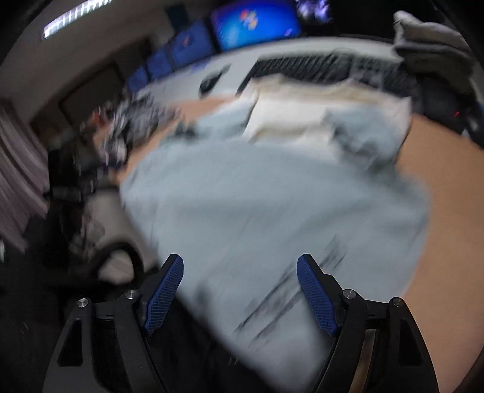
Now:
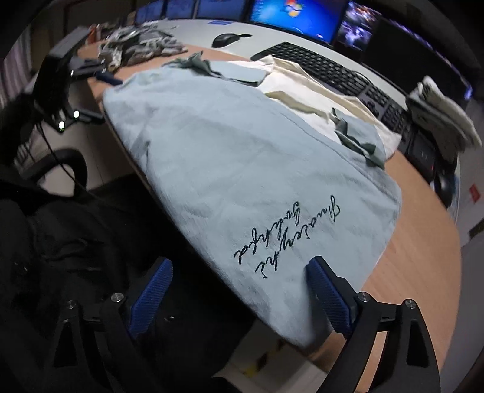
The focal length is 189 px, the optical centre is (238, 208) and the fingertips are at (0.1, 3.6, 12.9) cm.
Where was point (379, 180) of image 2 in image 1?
[392, 183]
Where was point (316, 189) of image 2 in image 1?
[314, 239]
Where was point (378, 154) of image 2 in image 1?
[383, 149]
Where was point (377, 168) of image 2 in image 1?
[387, 167]
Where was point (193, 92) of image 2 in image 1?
[186, 170]
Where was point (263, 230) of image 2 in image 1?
[262, 298]
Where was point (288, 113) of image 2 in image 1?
[275, 152]
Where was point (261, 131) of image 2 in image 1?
[250, 190]
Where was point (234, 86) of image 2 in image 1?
[220, 146]
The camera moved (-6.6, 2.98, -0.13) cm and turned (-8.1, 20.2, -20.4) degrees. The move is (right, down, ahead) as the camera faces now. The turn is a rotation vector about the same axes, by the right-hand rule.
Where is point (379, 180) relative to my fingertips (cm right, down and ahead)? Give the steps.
Match in image 1: (392, 183)
Lens distortion: too large to triangulate
Depth by eye ≈ 15.7 cm
Right of the camera ≈ 15.0 cm
Down from the camera ≈ -3.0 cm
Offset = (right, down, depth) - fingertips = (15.0, -3.0, 15.7) - (0.1, 3.6, 12.9) = (14.9, -6.6, 2.8) cm
Would the fingertips close on that exact spot? no
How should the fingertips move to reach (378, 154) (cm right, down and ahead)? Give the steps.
Match in image 1: (383, 149)
Lens distortion: too large to triangulate
Depth by eye ≈ 16.2 cm
Right of the camera ≈ 15.8 cm
Down from the camera ≈ -6.1 cm
Offset = (right, down, depth) - fingertips = (15.8, -6.1, 16.2) - (0.1, 3.6, 12.9) = (15.7, -9.7, 3.3) cm
Would the fingertips close on that exact spot? no
